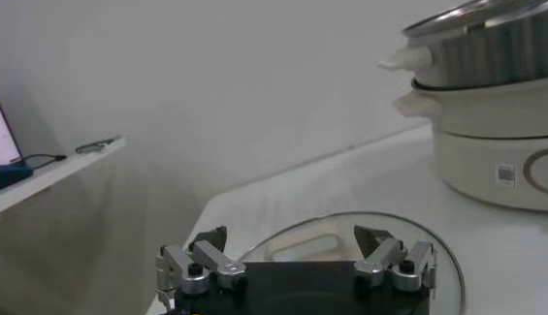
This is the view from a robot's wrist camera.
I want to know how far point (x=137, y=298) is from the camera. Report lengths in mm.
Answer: about 905 millimeters
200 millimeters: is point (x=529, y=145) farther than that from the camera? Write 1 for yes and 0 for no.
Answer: 1
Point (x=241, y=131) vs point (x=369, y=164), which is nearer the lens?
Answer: point (x=369, y=164)
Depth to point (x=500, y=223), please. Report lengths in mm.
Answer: about 338 millimeters
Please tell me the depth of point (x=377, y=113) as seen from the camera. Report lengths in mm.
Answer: about 699 millimeters
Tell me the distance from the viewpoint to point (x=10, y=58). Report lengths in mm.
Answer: about 718 millimeters
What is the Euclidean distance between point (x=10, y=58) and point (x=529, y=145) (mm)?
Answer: about 967 millimeters
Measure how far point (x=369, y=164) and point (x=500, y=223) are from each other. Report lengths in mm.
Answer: about 285 millimeters
